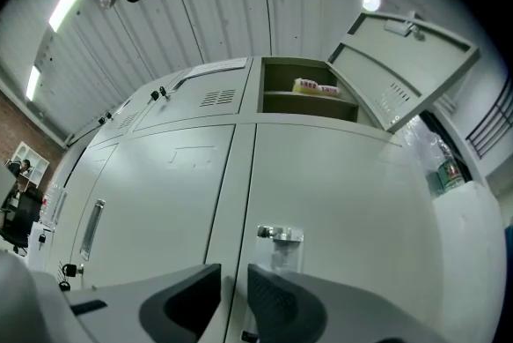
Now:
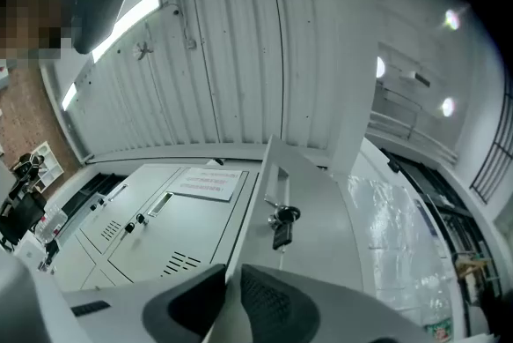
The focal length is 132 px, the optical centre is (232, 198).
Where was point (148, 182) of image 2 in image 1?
[155, 87]
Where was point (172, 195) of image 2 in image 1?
[186, 79]
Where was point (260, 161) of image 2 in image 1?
hidden
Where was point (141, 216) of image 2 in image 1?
[164, 89]
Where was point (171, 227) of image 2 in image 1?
[197, 87]
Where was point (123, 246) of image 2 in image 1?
[149, 115]
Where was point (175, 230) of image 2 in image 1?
[202, 87]
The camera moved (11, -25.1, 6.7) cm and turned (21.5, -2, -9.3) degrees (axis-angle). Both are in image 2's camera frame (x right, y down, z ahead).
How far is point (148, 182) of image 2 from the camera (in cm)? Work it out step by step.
Match in image 1: (155, 87)
Lens distortion: too large to triangulate
Depth: about 48.8 cm
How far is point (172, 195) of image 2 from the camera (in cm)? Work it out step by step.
Match in image 1: (186, 79)
Lens distortion: too large to triangulate
Depth: about 40.3 cm
